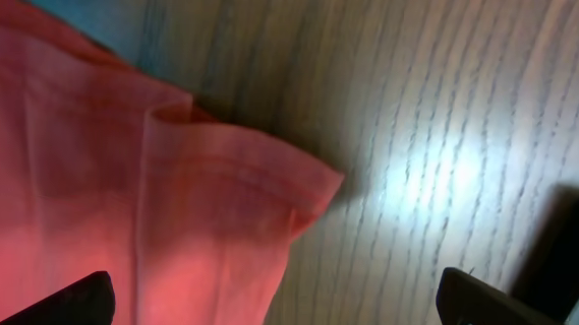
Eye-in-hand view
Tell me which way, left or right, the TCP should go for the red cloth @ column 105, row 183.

Left.

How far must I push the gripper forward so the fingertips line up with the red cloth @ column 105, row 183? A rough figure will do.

About 5 cm.

